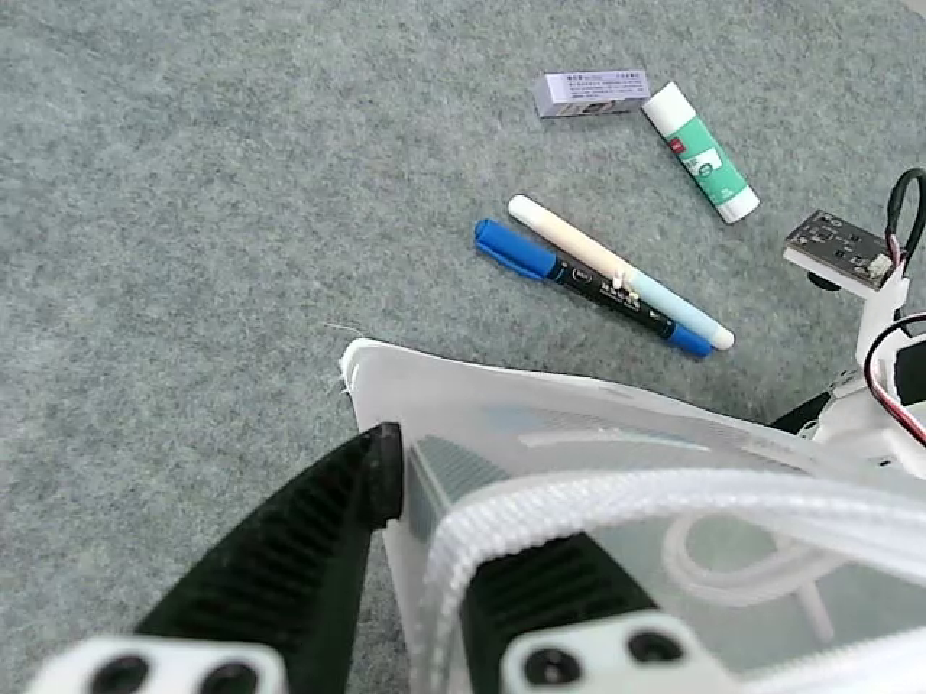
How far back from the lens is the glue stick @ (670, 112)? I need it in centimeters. 32.2 centimeters
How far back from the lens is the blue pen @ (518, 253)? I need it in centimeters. 29.1 centimeters
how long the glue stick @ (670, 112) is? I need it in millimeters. 76 millimeters
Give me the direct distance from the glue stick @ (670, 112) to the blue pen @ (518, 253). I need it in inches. 4.4 inches
